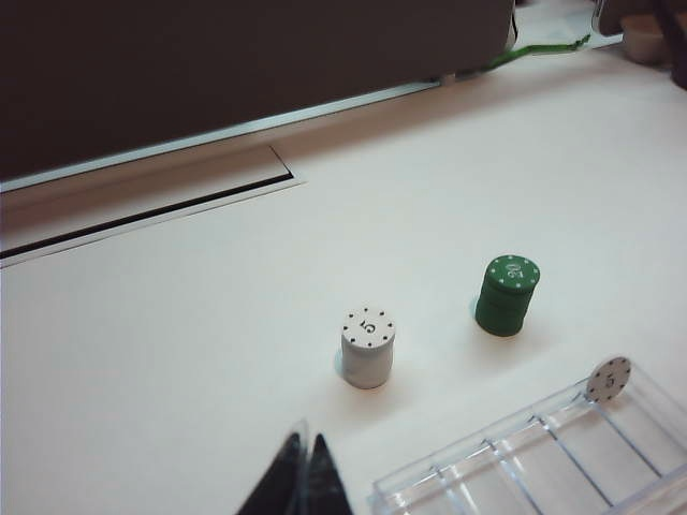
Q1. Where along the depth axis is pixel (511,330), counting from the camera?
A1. 395 mm

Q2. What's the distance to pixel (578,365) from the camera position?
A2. 376 mm

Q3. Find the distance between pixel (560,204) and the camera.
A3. 533 mm

